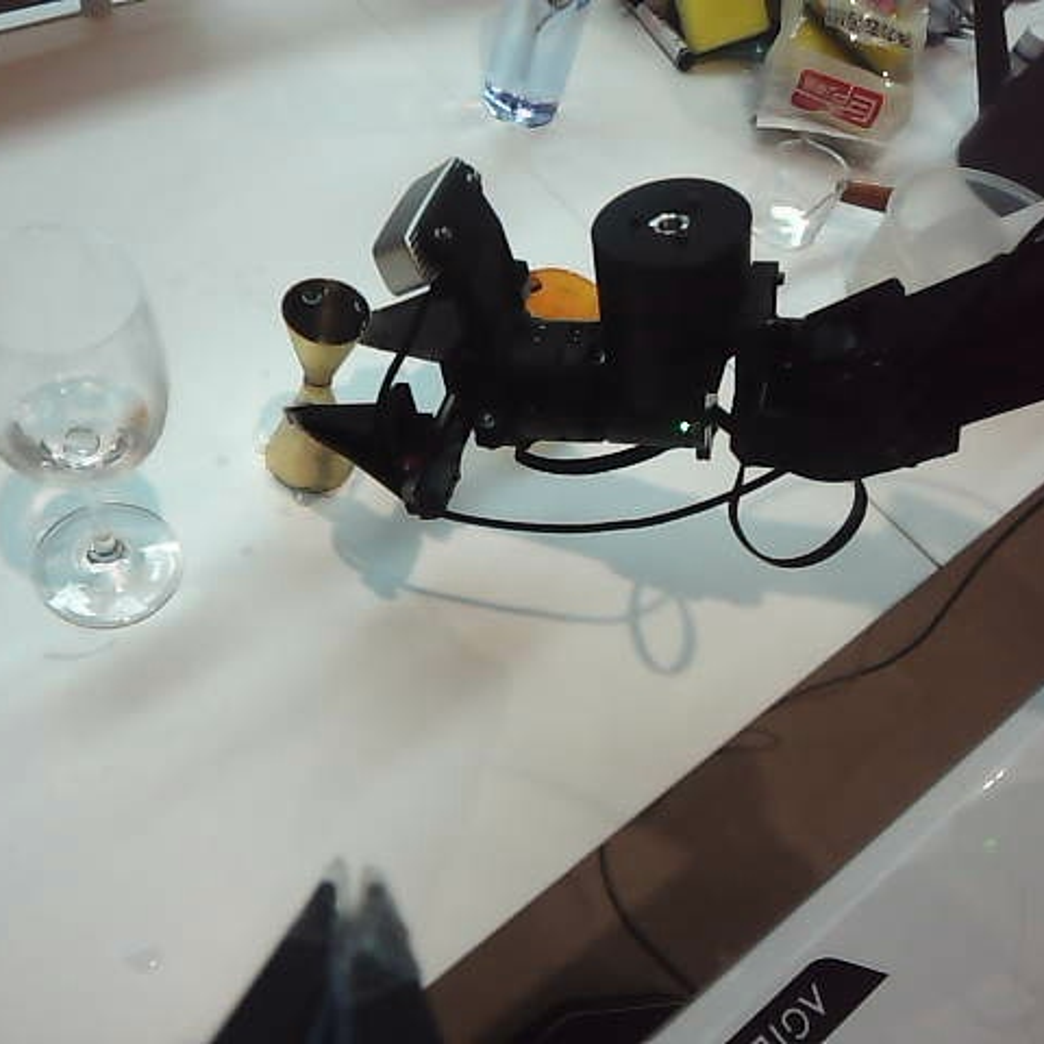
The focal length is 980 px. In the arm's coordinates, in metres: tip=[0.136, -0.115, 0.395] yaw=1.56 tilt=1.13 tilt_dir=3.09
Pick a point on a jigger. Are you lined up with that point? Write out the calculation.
Jigger: at (314, 388)
Going straight down, the gripper lands: below the picture
Gap right in the picture ≈ -0.035 m
Gap up in the picture ≈ 0.338 m
Picture right, in the arm's axes = (cos(yaw), sin(yaw)) = (cos(1.56), sin(1.56)) = (0.011, 1.000)
Picture up, in the arm's axes = (-sin(yaw), cos(yaw)) = (-1.000, 0.011)
Move = gap right · picture right + gap up · picture up = -0.035 · (0.011, 1.000) + 0.338 · (-1.000, 0.011) = (-0.338, -0.031) m
Target = tip + move = (0.136, -0.115) + (-0.338, -0.031) = (-0.202, -0.146) m
Length of the move = √((-0.338)² + (-0.031)²) = 0.339 m
Lined up (within 0.02 m)? 0.339 ≥ 0.02, so no
